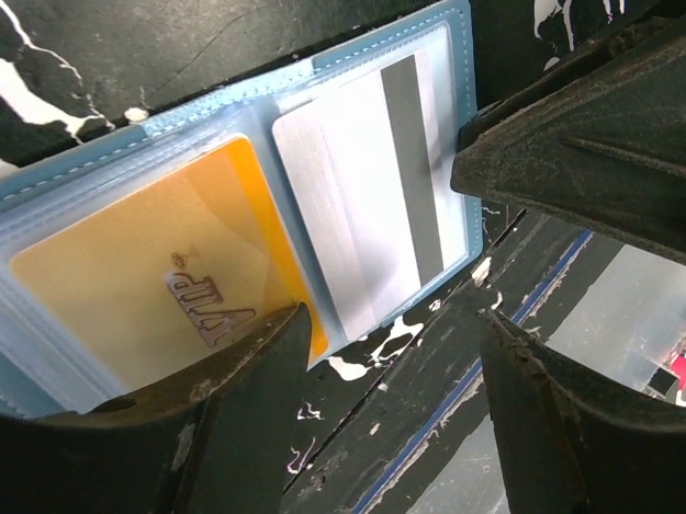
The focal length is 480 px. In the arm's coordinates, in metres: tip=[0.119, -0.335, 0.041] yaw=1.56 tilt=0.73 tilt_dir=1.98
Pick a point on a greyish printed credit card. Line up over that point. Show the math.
Greyish printed credit card: pixel (362, 140)
Where the gripper would land: (346, 275)
Error right in the picture: about 0.009 m
Error up in the picture: about 0.047 m
Picture right, in the arm's axes = (cos(yaw), sin(yaw)) = (cos(1.56), sin(1.56)) = (0.011, 1.000)
Picture up, in the arm's axes = (-sin(yaw), cos(yaw)) = (-1.000, 0.011)
Move = error right * picture right + error up * picture up = 0.009 * (0.011, 1.000) + 0.047 * (-1.000, 0.011) = (-0.047, 0.010) m
New position = tip + move = (0.119, -0.335) + (-0.047, 0.010) = (0.072, -0.325) m
Length of the move = sqrt((-0.047)^2 + 0.010^2) = 0.048 m
Lined up before moving (within 0.02 m)? 0.048 >= 0.02, so no
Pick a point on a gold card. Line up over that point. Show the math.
Gold card: pixel (171, 267)
Where the gripper would land: (346, 275)
Error right in the picture: about -0.052 m
Error up in the picture: about 0.026 m
Picture right, in the arm's axes = (cos(yaw), sin(yaw)) = (cos(1.56), sin(1.56)) = (0.011, 1.000)
Picture up, in the arm's axes = (-sin(yaw), cos(yaw)) = (-1.000, 0.011)
Move = error right * picture right + error up * picture up = -0.052 * (0.011, 1.000) + 0.026 * (-1.000, 0.011) = (-0.027, -0.052) m
New position = tip + move = (0.119, -0.335) + (-0.027, -0.052) = (0.092, -0.387) m
Length of the move = sqrt((-0.027)^2 + (-0.052)^2) = 0.059 m
Lined up before moving (within 0.02 m)? 0.059 >= 0.02, so no
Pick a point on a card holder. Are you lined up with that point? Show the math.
Card holder: pixel (265, 201)
Where the gripper would land: (346, 275)
Error right in the picture: about -0.023 m
Error up in the picture: about 0.037 m
Picture right, in the arm's axes = (cos(yaw), sin(yaw)) = (cos(1.56), sin(1.56)) = (0.011, 1.000)
Picture up, in the arm's axes = (-sin(yaw), cos(yaw)) = (-1.000, 0.011)
Move = error right * picture right + error up * picture up = -0.023 * (0.011, 1.000) + 0.037 * (-1.000, 0.011) = (-0.037, -0.023) m
New position = tip + move = (0.119, -0.335) + (-0.037, -0.023) = (0.082, -0.358) m
Length of the move = sqrt((-0.037)^2 + (-0.023)^2) = 0.044 m
Lined up (within 0.02 m)? 0.044 >= 0.02, so no
